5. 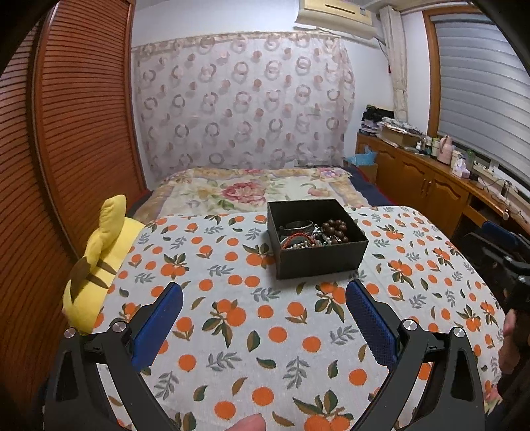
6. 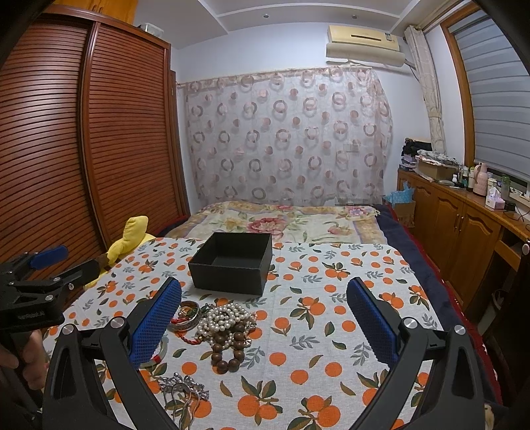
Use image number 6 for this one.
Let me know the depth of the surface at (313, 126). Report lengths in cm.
The depth of the surface at (313, 126) is 192.1 cm.
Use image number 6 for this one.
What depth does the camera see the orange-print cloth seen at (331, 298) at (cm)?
From where the picture was taken, the orange-print cloth seen at (331, 298) is about 30.5 cm away.
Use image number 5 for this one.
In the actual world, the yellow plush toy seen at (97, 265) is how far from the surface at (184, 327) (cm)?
Measured point to point, the yellow plush toy seen at (97, 265) and the surface at (184, 327) are 38.2 cm apart.
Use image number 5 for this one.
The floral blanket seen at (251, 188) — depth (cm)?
The estimated depth of the floral blanket seen at (251, 188) from the camera is 121.4 cm.
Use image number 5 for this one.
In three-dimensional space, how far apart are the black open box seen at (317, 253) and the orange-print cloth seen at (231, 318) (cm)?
Between the black open box seen at (317, 253) and the orange-print cloth seen at (231, 318), the distance is 13.5 cm.
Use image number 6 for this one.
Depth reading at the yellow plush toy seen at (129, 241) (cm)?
The yellow plush toy seen at (129, 241) sits 62.6 cm from the camera.
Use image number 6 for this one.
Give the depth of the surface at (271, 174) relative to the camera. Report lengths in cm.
From the look of it, the surface at (271, 174) is 220.1 cm from the camera.
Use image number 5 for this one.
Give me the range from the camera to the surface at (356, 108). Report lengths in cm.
Seen from the camera, the surface at (356, 108) lies at a depth of 187.0 cm.
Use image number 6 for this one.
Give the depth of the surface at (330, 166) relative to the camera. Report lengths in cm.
Measured from the camera, the surface at (330, 166) is 204.3 cm away.
